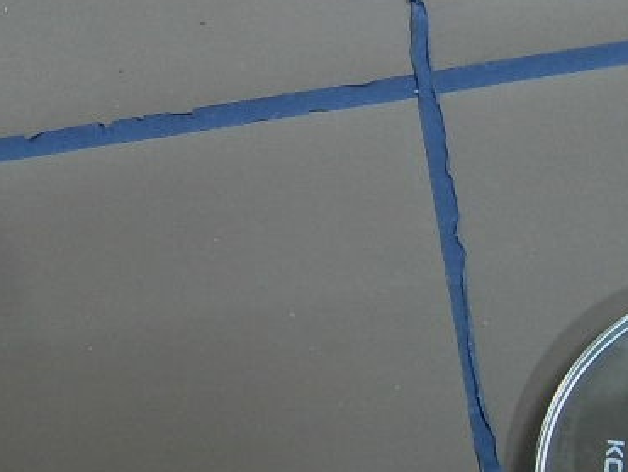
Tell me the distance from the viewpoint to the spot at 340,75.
That's 0.338 meters.
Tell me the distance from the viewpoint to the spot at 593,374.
That's 0.336 meters.
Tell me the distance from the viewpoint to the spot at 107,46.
That's 0.329 meters.
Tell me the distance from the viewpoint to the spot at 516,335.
That's 0.337 meters.
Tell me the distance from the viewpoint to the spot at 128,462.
That's 0.318 meters.
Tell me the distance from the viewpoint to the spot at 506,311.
That's 0.337 meters.
